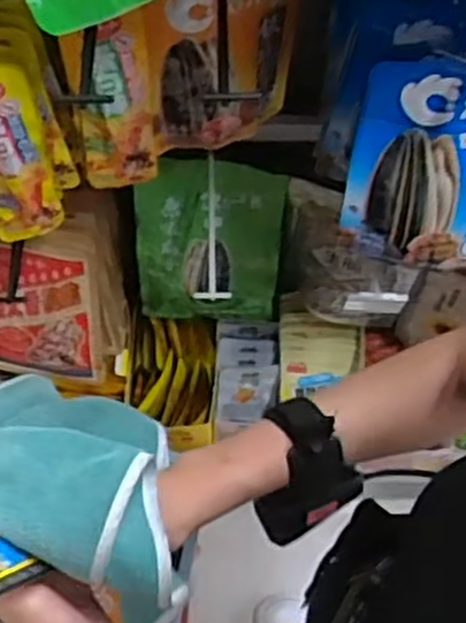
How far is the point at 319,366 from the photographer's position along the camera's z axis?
1.244 metres

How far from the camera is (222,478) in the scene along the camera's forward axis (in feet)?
1.571

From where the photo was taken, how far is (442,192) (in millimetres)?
701

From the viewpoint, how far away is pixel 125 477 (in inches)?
16.10

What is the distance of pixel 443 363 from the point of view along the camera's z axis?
50.6 centimetres

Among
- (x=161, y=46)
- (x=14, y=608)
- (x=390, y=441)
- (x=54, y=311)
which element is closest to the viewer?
(x=14, y=608)

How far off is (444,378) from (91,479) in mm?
226

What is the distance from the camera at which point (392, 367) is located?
517 millimetres

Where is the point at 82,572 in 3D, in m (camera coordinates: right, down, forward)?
(-0.076, 0.132, 0.395)

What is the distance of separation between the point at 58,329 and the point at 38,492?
2.034 ft

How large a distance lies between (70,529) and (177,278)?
2.266ft

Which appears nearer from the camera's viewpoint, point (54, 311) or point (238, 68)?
point (238, 68)

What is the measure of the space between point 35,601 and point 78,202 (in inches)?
24.57

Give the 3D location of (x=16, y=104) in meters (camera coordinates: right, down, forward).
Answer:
(-0.176, -0.167, 0.647)

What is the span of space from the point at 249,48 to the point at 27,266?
0.367 metres

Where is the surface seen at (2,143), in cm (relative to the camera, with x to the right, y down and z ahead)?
(-19.6, -14.2, 67.5)

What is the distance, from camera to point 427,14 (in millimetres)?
650

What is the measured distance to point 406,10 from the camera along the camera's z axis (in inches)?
25.47

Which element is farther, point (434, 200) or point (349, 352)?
point (349, 352)

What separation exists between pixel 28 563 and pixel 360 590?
0.207m

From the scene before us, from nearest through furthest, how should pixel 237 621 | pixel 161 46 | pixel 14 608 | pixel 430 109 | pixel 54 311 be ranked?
1. pixel 14 608
2. pixel 430 109
3. pixel 161 46
4. pixel 54 311
5. pixel 237 621

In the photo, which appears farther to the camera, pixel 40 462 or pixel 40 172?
pixel 40 172

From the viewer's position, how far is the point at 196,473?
0.482 m
